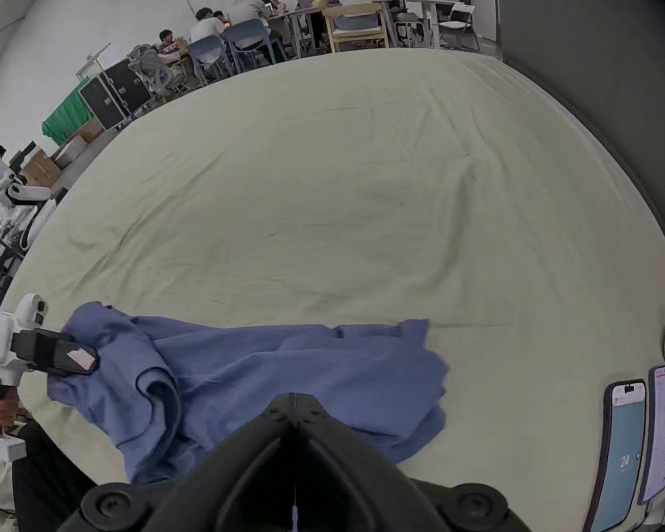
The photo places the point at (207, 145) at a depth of 53.9cm.
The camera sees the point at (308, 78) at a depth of 71.6cm.
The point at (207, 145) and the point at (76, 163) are 666.7cm apart.
